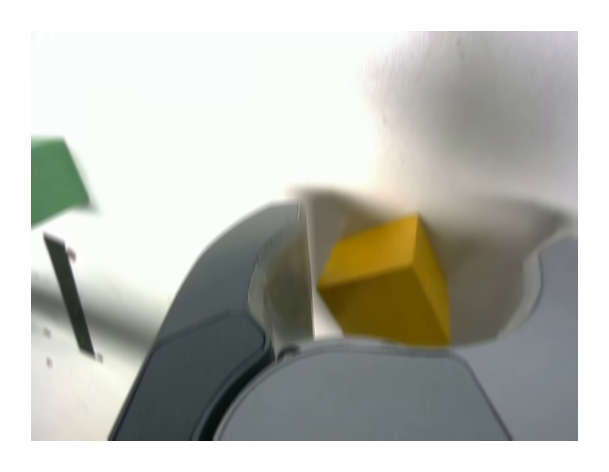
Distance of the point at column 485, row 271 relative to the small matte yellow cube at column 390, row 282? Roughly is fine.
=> 6 centimeters
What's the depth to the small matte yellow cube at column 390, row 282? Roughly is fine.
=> 12 centimeters
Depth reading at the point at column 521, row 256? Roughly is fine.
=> 14 centimeters
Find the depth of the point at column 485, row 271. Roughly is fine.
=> 15 centimeters
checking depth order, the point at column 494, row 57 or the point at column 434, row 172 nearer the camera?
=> the point at column 494, row 57
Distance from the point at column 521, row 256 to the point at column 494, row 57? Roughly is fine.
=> 8 centimeters
